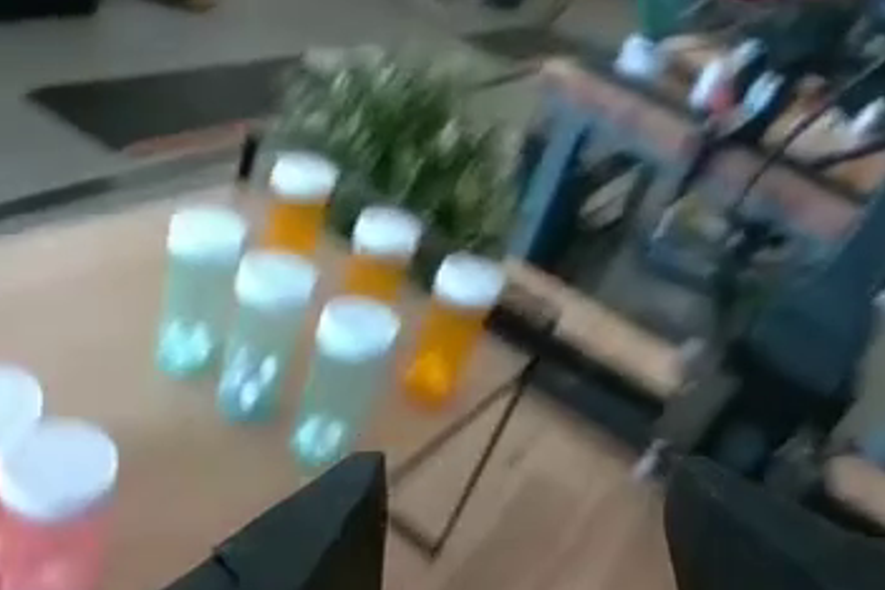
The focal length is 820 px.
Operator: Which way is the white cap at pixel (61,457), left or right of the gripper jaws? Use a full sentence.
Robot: To grasp the white cap at pixel (61,457), the jaws have to slide left.
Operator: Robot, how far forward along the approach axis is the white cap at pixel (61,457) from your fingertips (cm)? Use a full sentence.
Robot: The along-axis distance from the fingertips to the white cap at pixel (61,457) works out to 7.7 cm.
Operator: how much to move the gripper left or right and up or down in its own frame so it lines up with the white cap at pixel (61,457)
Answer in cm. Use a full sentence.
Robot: The in-plane displacement from the gripper axis to the white cap at pixel (61,457) amounts to 10.7 cm to the left and 3.4 cm down.
